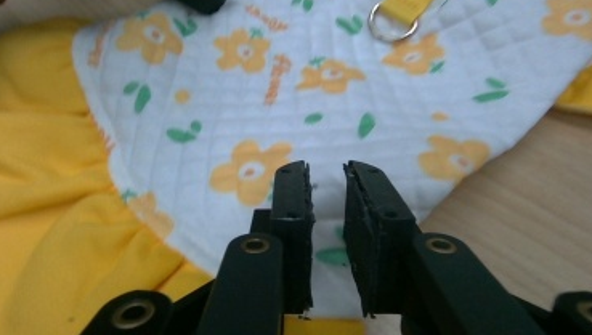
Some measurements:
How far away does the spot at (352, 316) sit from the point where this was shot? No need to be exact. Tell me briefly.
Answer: From the viewpoint of this photo, the spot at (352, 316) is 93 mm away.
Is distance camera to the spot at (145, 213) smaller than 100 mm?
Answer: nope
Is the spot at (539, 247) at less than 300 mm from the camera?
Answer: yep
